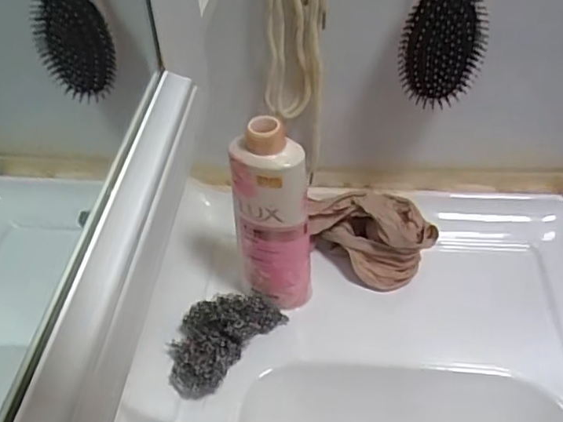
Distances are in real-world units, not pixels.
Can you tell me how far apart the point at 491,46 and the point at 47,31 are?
379 mm

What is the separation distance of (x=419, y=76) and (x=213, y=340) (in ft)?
0.969

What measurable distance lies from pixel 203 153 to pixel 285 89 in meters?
0.117

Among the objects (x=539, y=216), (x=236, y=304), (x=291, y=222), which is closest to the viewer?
(x=291, y=222)

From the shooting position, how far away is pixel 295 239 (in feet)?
1.690

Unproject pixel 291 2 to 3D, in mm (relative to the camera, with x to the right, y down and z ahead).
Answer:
(9, -176, 495)

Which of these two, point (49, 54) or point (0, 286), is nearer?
point (49, 54)

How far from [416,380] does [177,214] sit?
0.941ft

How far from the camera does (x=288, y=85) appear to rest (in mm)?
550

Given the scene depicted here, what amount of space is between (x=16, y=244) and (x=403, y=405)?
426 millimetres

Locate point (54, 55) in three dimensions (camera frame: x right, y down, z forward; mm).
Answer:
(-202, -138, 518)

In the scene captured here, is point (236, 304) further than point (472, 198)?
No

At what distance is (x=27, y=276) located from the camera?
24.01 inches

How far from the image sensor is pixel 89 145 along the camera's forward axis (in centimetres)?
65.7

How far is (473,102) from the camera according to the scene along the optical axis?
1.754ft

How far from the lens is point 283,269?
538 mm

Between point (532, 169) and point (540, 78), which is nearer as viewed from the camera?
point (540, 78)

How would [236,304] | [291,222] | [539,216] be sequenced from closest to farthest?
1. [291,222]
2. [236,304]
3. [539,216]

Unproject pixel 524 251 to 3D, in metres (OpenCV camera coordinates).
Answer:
(0.251, 0.042, 0.610)

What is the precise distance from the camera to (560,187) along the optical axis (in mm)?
643

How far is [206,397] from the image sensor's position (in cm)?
51.4

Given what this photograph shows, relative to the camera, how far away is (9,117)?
634 millimetres

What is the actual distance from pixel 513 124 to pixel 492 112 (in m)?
0.038
